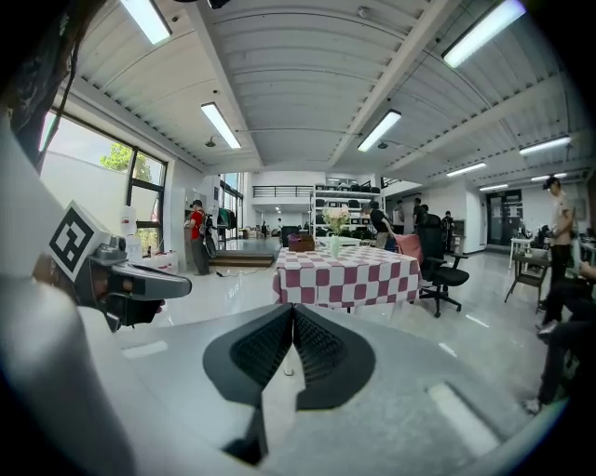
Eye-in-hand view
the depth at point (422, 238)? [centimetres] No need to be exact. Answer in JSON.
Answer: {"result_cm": 139}
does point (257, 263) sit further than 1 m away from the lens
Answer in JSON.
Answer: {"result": true}
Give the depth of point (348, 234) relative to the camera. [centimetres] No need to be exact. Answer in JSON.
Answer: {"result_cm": 342}
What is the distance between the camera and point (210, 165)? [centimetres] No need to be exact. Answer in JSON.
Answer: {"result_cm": 366}
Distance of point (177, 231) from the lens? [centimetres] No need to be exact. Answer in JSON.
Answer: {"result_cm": 252}
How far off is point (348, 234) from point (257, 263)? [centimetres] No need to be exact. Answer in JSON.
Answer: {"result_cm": 238}
